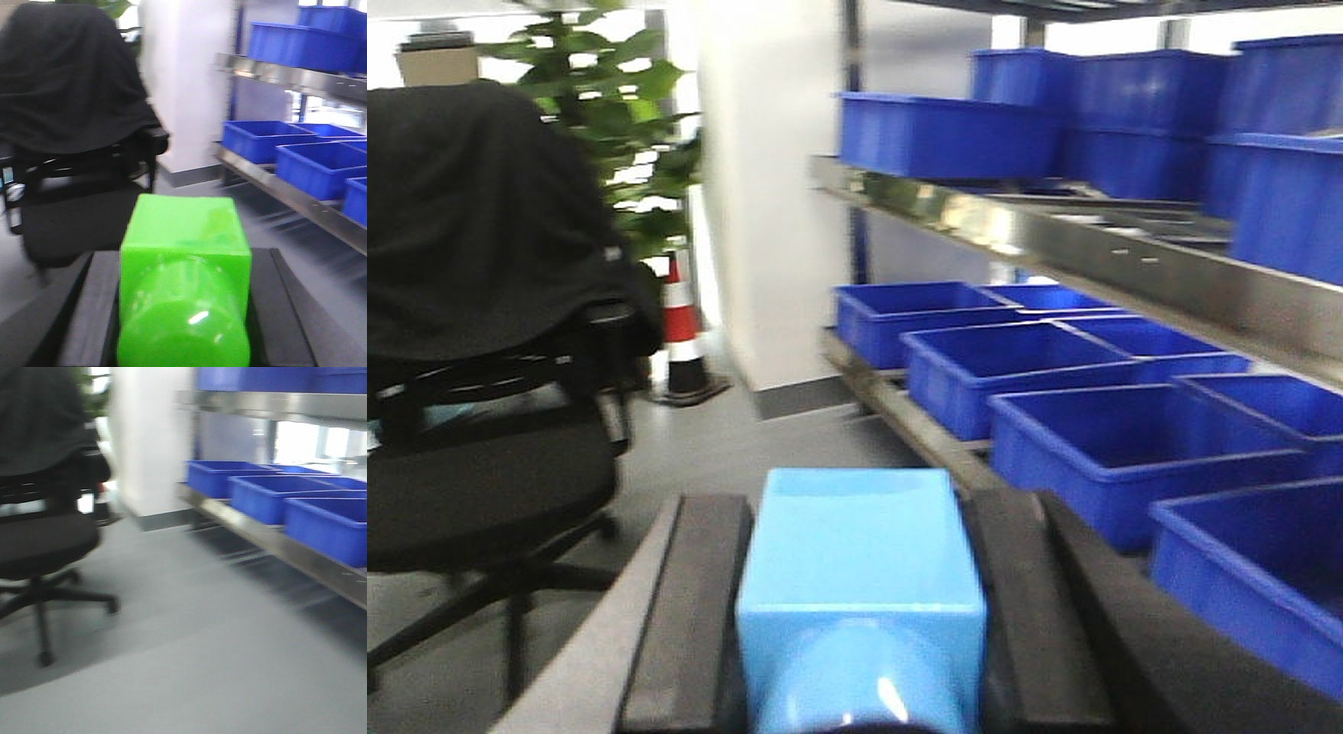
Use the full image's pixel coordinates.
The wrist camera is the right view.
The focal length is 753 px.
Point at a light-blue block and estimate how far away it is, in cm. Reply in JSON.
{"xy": [858, 587], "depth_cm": 8.9}
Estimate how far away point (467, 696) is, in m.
1.491
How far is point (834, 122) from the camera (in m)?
2.272
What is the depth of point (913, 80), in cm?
224.7
